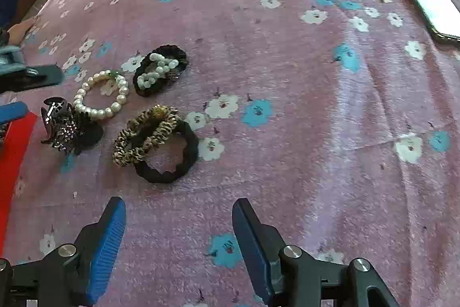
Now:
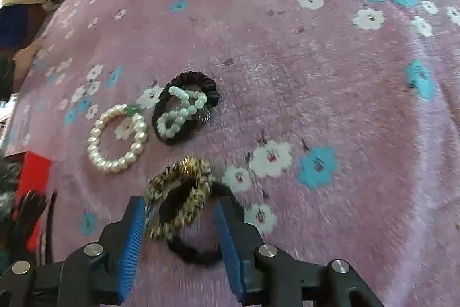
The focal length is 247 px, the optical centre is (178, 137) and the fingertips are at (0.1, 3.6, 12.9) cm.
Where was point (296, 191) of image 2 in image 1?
[240, 129]
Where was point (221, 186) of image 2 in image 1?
[183, 124]
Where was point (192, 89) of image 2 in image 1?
[168, 58]
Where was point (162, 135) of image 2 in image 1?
[140, 86]
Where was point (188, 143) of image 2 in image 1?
[160, 95]
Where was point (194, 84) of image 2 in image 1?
[170, 54]
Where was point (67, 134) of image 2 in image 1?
[55, 93]
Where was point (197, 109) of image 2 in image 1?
[170, 68]
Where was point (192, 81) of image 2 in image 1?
[169, 52]
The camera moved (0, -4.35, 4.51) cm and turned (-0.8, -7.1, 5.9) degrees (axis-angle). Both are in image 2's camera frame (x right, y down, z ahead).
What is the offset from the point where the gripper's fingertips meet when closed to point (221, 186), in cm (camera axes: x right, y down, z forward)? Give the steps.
Same point in image 1: (183, 124)
Lens distortion: small
Without the rotation = (183, 124) rotated by (0.8, 7.1, -5.9) degrees = (212, 118)
Parallax in y = 118 - 186 = -68 px
Pixels from centre = 118 - 137 = -19 px
Depth = (focal length * move down - pixels from centre * move ahead) / parallax = (247 * (-4.35) - (-19) * 4.51) / (-68) = (-1074.45 - (-85.69)) / (-68) = -988.76 / (-68) = 14.5 cm
Right of the camera = (x - centre x) * depth / focal length = (221 - 178) * 14.5 / 247 = 2.5 cm
Down from the camera = (y - centre y) * depth / focal length = (186 - 137) * 14.5 / 247 = 2.9 cm
From the fingertips = (right, down, depth) - fingertips = (2.5, 2.9, 14.5) - (0.1, 3.6, 12.9) = (2.4, -0.7, 1.6) cm
Between the fingers? no
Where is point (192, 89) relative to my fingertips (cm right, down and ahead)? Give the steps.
Same point in image 1: (168, 58)
Lens distortion: too large to triangulate
Depth ~ 17.7 cm
Right of the camera = (x - centre x) * depth / focal length = (192 - 178) * 17.7 / 247 = 1.0 cm
Down from the camera = (y - centre y) * depth / focal length = (89 - 137) * 17.7 / 247 = -3.4 cm
From the fingertips = (right, down, depth) - fingertips = (1.0, -3.4, 17.7) - (0.1, 3.6, 12.9) = (0.9, -7.0, 4.8) cm
Between the fingers? no
